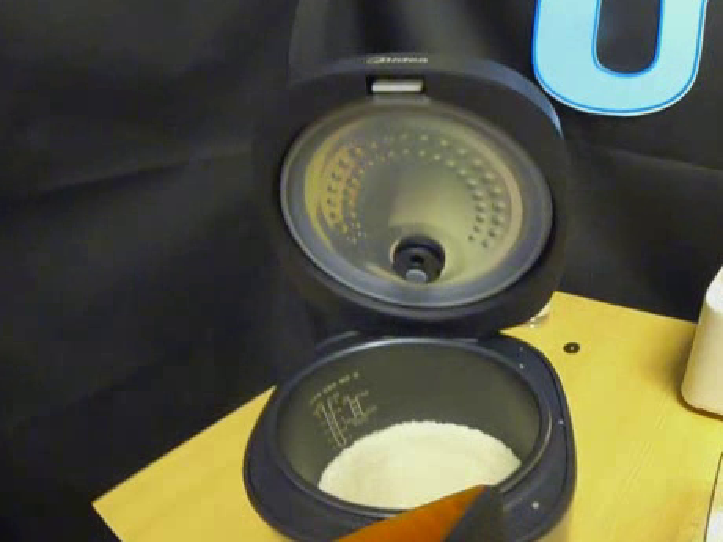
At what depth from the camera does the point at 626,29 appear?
24.55 inches

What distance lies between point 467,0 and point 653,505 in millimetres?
933

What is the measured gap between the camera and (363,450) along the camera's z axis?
1.420 feet

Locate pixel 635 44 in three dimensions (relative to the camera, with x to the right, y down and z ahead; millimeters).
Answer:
(384, -411, 622)

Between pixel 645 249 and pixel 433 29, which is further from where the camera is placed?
pixel 433 29

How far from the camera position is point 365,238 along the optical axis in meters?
0.404

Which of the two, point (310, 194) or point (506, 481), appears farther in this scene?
point (310, 194)

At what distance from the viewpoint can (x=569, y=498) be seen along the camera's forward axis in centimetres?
25.0

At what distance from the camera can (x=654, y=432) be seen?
44.7 cm

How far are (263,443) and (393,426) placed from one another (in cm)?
16.1

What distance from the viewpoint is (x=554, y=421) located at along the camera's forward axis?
0.309 meters

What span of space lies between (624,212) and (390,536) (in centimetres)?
75.5

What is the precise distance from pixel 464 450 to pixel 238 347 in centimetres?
75.7

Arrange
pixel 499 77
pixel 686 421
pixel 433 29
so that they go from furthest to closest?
pixel 433 29
pixel 686 421
pixel 499 77

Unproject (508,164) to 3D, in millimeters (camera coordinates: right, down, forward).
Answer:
(93, -80, 311)

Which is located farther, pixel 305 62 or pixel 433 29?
pixel 305 62

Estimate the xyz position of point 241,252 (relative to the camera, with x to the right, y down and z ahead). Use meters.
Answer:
(-0.261, -0.041, 1.049)

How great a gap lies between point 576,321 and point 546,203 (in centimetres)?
45.6

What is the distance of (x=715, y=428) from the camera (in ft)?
1.397

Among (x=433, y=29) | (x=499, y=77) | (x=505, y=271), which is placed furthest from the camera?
(x=433, y=29)

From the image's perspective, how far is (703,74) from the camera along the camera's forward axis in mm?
567

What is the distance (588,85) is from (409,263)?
1.769ft

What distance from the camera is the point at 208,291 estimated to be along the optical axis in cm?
100.2
